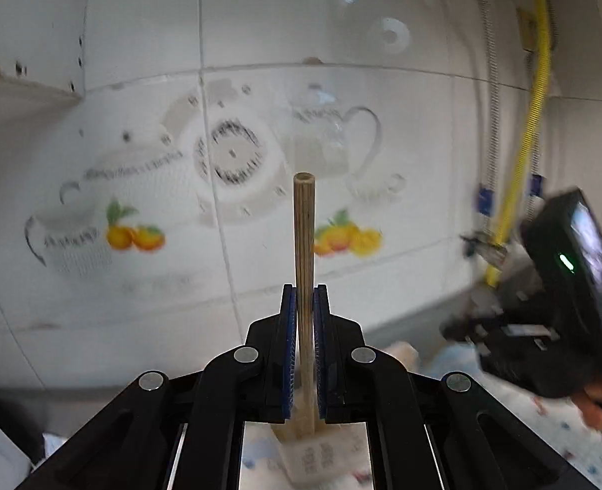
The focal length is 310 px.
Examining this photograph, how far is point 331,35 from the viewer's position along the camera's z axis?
0.917ft

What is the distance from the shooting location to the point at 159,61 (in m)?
0.235

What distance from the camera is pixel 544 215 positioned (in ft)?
0.402

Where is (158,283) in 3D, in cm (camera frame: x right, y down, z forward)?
(-15.7, 4.6, 31.6)

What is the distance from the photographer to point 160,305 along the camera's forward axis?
1.067 ft

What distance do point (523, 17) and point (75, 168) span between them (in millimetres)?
748

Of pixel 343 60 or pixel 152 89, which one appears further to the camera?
pixel 343 60

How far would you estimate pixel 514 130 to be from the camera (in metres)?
0.421

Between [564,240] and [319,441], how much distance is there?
269mm

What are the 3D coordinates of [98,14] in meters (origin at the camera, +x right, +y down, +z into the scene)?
(-0.204, -0.220, 0.190)

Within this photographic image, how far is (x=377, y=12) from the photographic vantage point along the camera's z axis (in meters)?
0.282

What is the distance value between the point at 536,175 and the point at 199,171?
532mm

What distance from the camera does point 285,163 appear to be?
0.317m

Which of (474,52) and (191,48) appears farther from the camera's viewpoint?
(474,52)

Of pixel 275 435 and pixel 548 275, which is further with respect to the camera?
pixel 275 435

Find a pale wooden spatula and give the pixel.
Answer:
(305, 253)

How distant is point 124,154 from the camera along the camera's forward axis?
0.256 m

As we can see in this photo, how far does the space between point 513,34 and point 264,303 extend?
2.014 ft
